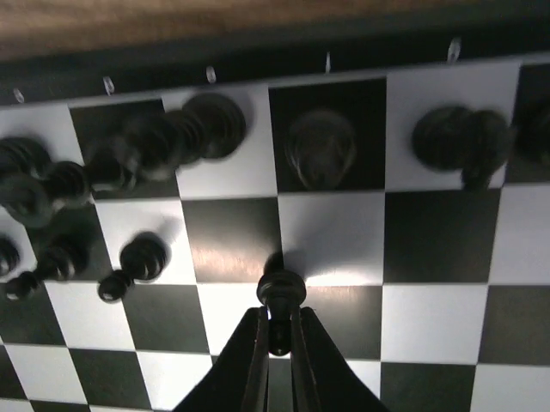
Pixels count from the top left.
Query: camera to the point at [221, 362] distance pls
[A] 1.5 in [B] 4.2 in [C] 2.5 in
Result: [C]
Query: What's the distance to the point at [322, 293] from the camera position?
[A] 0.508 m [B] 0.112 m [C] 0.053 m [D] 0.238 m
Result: [B]
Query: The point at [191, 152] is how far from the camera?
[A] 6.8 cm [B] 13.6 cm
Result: [A]
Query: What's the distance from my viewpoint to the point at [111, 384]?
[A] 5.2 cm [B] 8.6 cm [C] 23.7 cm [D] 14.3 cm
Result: [D]
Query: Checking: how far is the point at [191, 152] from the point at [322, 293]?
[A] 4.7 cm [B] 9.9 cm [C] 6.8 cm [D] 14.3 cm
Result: [C]
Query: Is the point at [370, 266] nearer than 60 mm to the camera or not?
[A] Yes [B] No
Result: [B]
